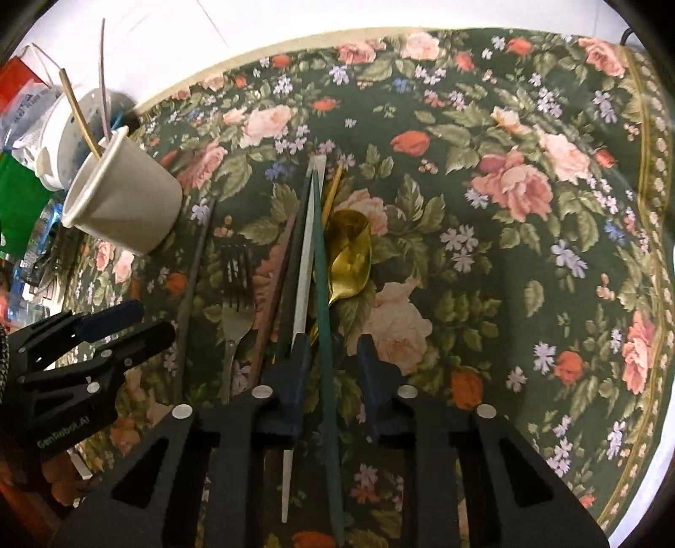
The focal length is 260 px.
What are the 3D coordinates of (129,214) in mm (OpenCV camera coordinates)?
(-156, -50, 154)

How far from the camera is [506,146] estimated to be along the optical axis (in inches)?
5.41

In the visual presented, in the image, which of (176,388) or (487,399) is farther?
(176,388)

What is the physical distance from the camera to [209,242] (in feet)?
0.585

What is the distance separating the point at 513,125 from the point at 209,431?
0.845ft

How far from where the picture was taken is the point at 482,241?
0.405 feet

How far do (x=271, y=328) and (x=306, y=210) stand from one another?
0.249 feet

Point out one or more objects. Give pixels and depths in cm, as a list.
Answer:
- floral cloth (527, 190): 12.5 cm
- gold spoon (350, 257): 13.2 cm
- green chopstick (323, 274): 13.4 cm
- fork (236, 295): 15.9 cm
- white chopstick (304, 261): 14.3 cm

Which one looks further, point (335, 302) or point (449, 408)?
point (335, 302)

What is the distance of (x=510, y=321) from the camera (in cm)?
10.5

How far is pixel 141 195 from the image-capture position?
157mm

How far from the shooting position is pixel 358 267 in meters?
0.132

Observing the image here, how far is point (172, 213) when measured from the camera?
0.192 metres

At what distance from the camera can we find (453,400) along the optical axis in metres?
0.105

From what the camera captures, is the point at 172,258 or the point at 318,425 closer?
the point at 318,425

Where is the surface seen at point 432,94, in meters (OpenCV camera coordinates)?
(0.086, -0.156, 0.167)

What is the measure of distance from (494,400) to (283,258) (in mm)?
143

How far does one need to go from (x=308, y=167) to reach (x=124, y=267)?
0.692 feet
